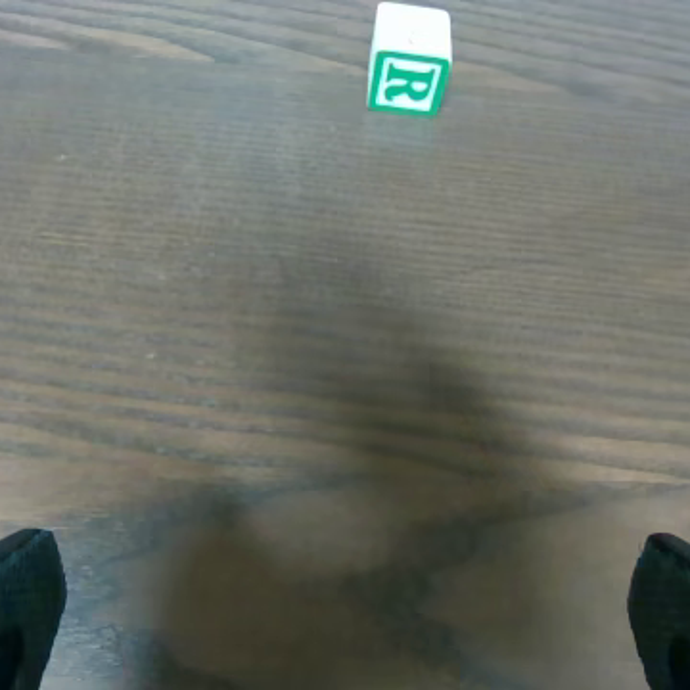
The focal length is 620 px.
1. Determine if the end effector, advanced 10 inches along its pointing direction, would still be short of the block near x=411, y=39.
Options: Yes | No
No
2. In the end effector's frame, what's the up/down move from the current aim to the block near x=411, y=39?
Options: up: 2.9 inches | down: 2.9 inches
up: 2.9 inches
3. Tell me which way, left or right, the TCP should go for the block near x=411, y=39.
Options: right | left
right
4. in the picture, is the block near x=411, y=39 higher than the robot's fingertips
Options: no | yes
yes
